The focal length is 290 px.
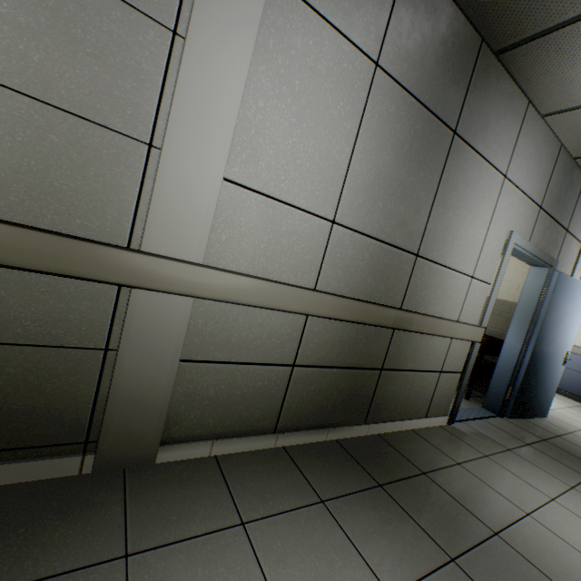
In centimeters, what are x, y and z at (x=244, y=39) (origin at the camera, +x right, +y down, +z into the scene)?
(-22, -120, 139)

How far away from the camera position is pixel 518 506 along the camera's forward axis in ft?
6.95

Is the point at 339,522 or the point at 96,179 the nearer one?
the point at 96,179

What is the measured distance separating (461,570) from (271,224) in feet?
6.76

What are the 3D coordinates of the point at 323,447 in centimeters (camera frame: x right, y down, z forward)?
(25, 118, 220)

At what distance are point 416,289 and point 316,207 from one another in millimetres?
1240

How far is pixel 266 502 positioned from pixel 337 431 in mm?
924

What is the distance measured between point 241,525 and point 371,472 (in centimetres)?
105

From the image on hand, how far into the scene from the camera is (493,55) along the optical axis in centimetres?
234

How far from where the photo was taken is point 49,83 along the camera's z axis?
111cm

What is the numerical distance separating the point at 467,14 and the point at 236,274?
97.4 inches

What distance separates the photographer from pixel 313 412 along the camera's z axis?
2.19 meters

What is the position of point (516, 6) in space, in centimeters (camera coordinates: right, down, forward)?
(149, -188, 192)

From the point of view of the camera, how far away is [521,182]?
2.96 metres

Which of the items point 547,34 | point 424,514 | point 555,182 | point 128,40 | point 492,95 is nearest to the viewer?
point 128,40

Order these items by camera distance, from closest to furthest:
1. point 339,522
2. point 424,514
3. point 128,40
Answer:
1. point 128,40
2. point 339,522
3. point 424,514

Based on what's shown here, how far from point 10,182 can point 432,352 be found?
3.15m

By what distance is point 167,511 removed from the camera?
1.37 meters

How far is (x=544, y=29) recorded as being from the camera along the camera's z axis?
6.63ft

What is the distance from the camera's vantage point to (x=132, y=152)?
1281 mm

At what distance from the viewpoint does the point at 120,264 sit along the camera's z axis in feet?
4.30

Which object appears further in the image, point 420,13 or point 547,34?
point 547,34
